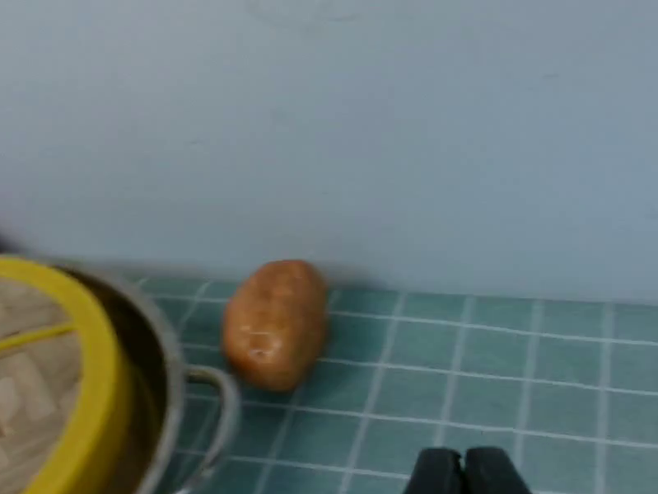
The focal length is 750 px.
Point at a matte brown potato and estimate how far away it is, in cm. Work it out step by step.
Location: (276, 308)
Endpoints: (275, 261), (275, 390)
Span in pixels = 390 - 261 = 129 px
True span ≈ 8.3 cm
Depth = focal length × true span / span in pixels = 750 × 8.3 / 129 = 48.3 cm
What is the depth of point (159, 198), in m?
0.51
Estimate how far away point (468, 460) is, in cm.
11.0
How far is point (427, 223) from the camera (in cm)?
49.3
